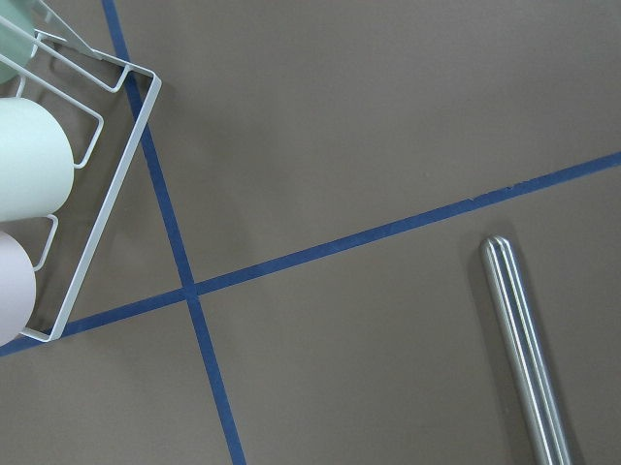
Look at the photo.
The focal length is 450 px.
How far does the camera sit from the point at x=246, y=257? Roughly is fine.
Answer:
The camera is 36 centimetres from the point at x=246, y=257.
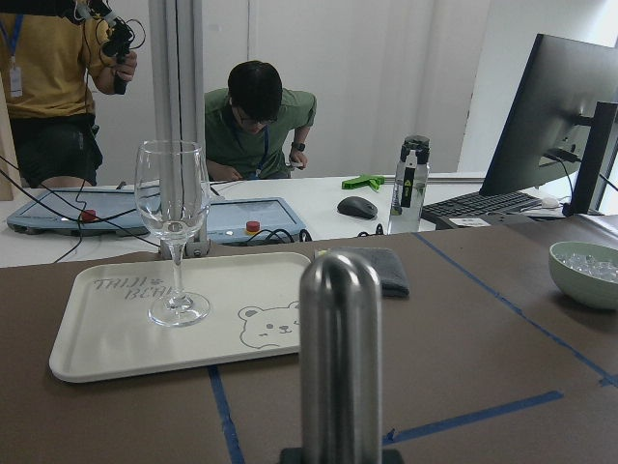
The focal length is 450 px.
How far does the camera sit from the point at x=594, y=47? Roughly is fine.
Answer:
The camera is 95 centimetres from the point at x=594, y=47.
